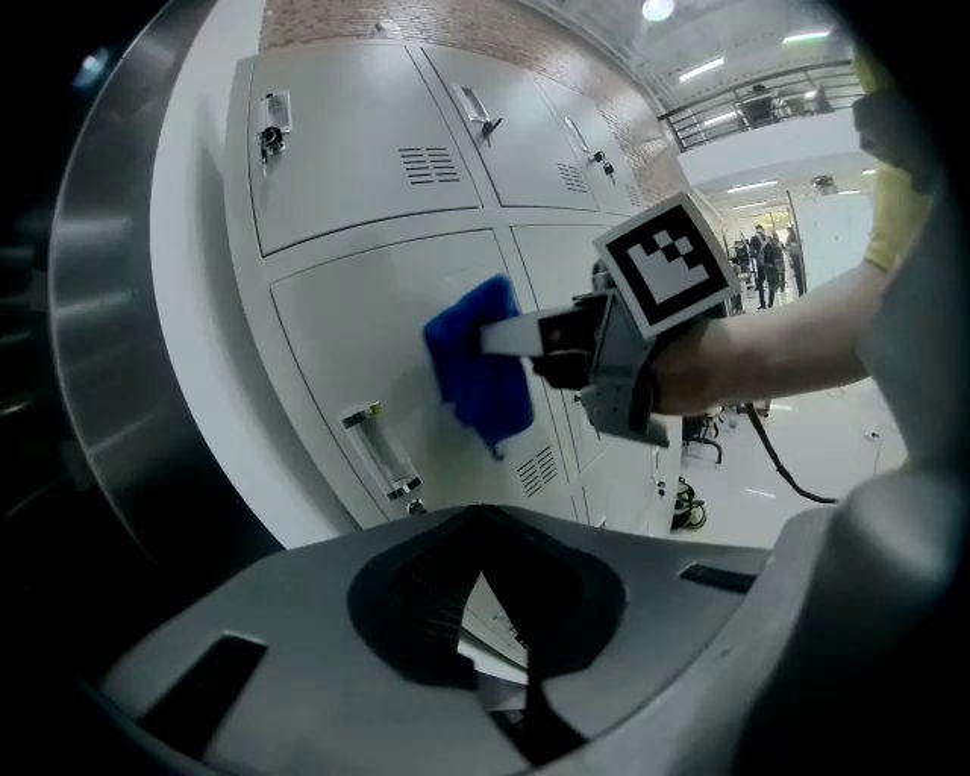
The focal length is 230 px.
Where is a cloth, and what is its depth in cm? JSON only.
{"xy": [478, 376], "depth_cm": 20.4}
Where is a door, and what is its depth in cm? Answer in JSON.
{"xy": [356, 326], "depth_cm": 20.0}
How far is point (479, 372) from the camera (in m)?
0.20
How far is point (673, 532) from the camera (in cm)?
84.7
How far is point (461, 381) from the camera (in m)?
0.20
